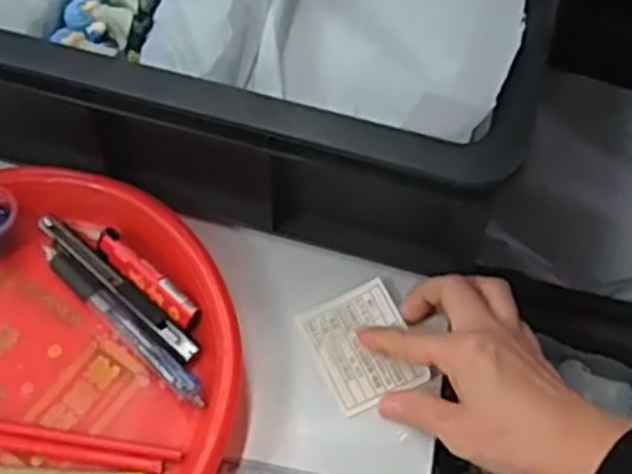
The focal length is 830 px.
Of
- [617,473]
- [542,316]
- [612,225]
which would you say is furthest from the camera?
[612,225]

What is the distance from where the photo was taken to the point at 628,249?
868 mm

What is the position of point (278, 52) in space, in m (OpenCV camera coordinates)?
(-0.024, -0.121, 0.542)

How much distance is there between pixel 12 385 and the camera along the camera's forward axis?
1.501 ft

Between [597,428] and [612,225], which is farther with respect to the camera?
[612,225]

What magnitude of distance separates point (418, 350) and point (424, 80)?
0.203 meters

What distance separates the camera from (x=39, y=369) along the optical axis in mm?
463

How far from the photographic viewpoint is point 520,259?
836 mm

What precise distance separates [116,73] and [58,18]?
0.165 metres

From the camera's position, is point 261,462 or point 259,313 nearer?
point 261,462

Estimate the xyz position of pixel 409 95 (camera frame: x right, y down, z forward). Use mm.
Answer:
(61, -93, 546)

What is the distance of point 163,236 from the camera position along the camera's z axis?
0.486 m

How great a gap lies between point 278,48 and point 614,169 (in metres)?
0.510

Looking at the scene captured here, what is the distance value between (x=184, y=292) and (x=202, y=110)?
0.115 m

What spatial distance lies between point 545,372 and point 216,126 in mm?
205

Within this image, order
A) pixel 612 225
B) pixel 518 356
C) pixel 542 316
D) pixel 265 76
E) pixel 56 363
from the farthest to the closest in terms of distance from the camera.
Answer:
pixel 612 225, pixel 542 316, pixel 265 76, pixel 56 363, pixel 518 356

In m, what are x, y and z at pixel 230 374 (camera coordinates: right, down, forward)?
(-0.046, 0.073, 0.443)

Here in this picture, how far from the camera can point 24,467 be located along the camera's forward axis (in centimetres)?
43.5

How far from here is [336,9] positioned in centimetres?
58.9

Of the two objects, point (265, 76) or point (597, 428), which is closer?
point (597, 428)

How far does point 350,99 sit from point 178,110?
0.157m

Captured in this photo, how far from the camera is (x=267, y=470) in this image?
0.445 metres

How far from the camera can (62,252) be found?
490 mm
